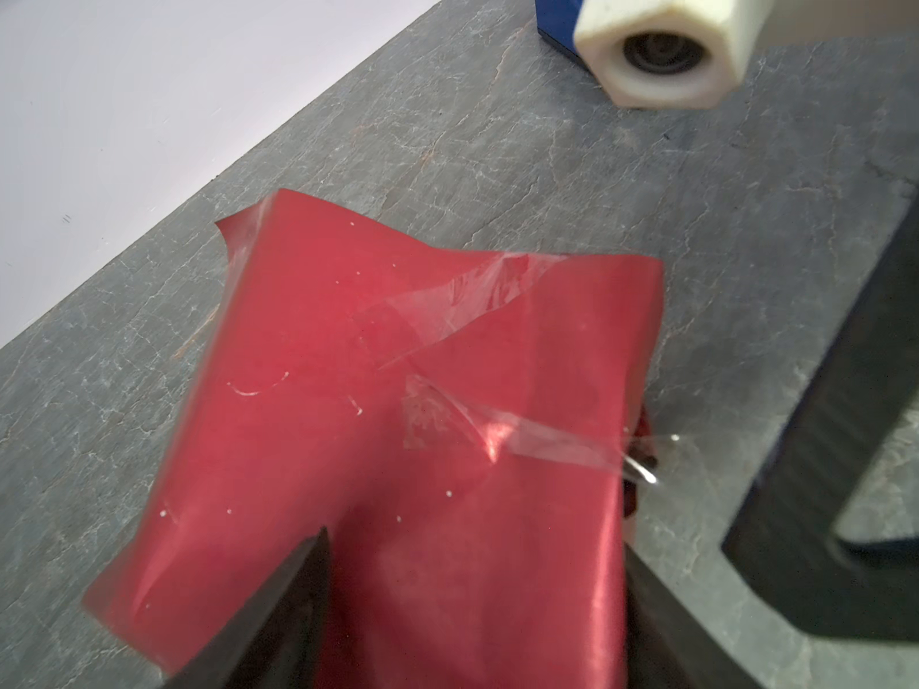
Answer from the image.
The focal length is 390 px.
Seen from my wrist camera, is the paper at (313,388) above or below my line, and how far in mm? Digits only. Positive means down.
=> -20
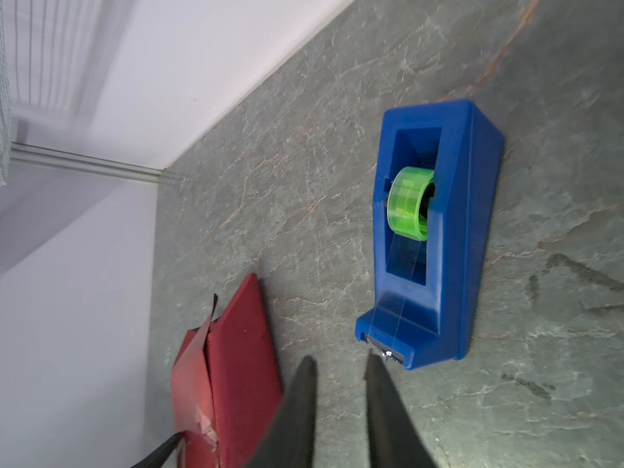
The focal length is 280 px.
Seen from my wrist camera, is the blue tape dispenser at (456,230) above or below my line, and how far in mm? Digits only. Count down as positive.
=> -5
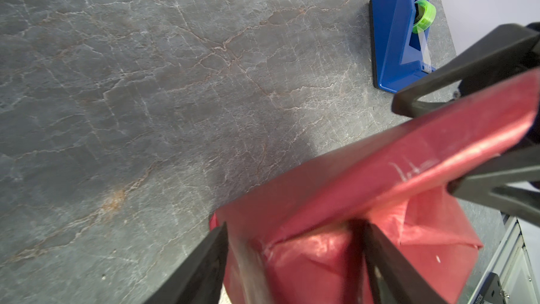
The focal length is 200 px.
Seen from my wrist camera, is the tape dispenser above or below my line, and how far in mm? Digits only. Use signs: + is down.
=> -61
